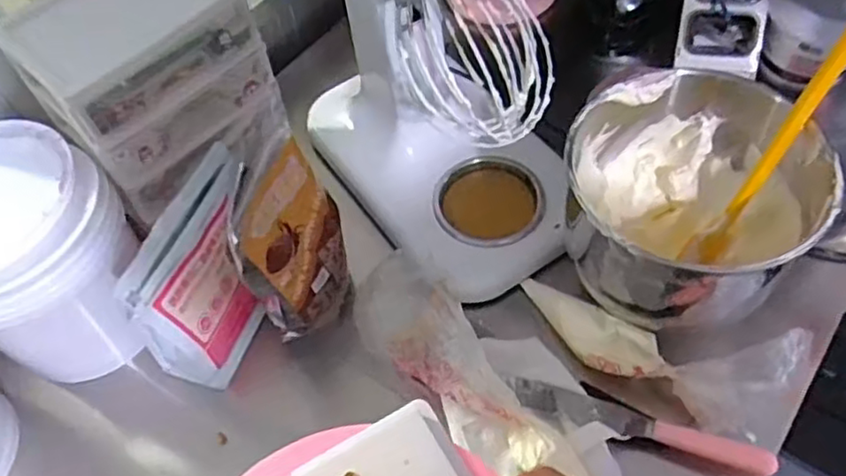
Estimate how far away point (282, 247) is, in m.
0.66
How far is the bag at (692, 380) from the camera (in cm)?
69.3
